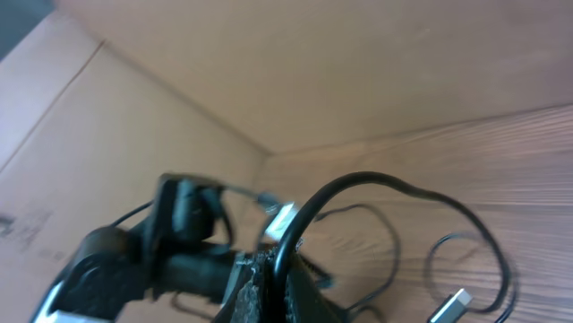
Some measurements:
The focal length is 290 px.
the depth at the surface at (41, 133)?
~77.6 centimeters.
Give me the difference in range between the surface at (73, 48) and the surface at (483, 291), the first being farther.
~41.9 centimeters.
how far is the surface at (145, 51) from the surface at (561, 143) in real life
~90.9 centimeters.
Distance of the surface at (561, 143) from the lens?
~41.1 centimeters.
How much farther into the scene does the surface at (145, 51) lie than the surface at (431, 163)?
~23.6 centimeters.
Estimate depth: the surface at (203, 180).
~31.1 centimeters.
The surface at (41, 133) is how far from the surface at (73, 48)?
~25.6 centimeters.
